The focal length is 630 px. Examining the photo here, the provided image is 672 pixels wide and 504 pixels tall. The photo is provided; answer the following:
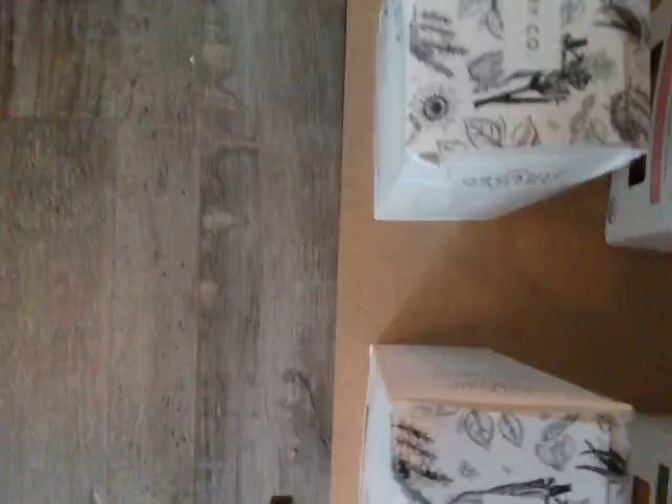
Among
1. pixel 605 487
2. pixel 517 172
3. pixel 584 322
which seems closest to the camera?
pixel 605 487

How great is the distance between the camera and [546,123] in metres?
0.162

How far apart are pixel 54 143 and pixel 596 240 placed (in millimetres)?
343

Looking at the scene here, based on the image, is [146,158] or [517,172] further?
[146,158]

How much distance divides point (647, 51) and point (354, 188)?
0.652ft

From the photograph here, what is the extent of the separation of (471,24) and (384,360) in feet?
0.460

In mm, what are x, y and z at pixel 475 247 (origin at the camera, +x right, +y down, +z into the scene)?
(72, -9, 350)

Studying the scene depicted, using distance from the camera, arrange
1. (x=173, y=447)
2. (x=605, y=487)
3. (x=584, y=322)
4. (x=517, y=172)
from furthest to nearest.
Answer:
(x=173, y=447) > (x=584, y=322) > (x=517, y=172) > (x=605, y=487)

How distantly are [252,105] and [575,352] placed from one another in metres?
0.254

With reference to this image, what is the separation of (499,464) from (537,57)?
0.104 m

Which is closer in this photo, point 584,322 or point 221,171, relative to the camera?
point 584,322

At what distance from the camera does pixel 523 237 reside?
1.147 ft

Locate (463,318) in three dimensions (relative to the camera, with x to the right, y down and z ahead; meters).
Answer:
(0.065, 0.030, 0.349)

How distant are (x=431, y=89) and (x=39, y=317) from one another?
343 millimetres

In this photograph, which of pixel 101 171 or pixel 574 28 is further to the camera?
pixel 101 171

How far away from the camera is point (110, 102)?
0.420m

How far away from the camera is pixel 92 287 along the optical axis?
417 mm

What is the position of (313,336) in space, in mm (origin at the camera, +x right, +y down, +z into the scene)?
(-21, 49, 420)

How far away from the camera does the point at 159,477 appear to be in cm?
41.5

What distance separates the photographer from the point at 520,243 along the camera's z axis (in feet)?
1.146

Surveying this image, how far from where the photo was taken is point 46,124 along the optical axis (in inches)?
16.50

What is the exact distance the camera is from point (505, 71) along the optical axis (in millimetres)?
164

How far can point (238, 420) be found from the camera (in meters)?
0.417
